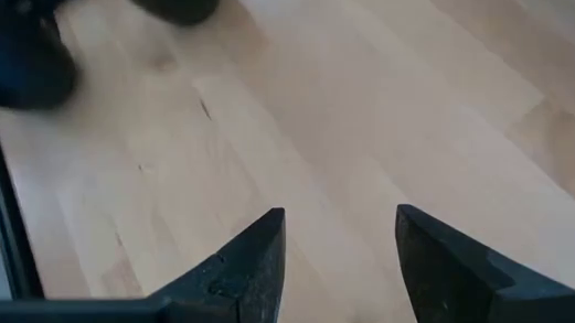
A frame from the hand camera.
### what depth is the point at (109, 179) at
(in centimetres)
38.0 cm

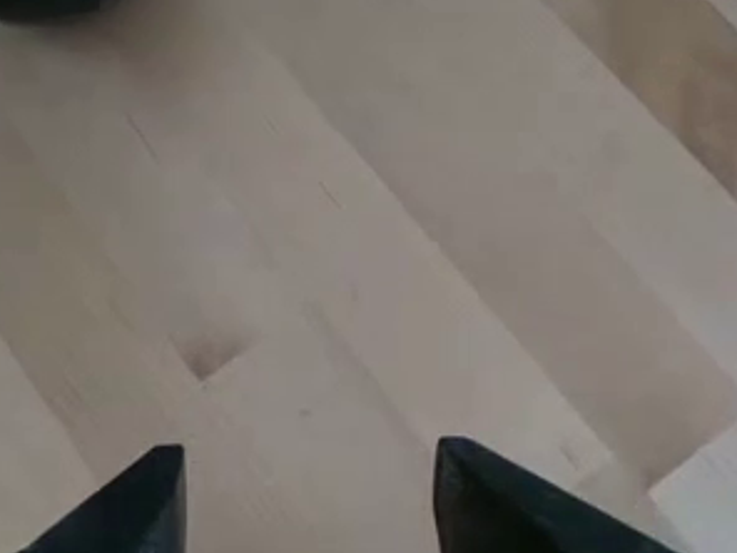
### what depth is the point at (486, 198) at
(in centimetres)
29.8 cm

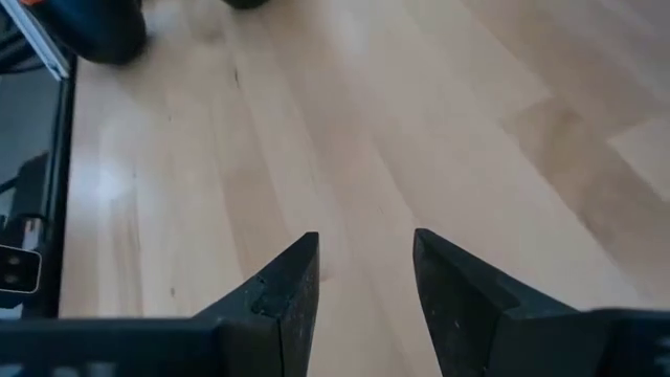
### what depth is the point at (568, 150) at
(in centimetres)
23.8 cm

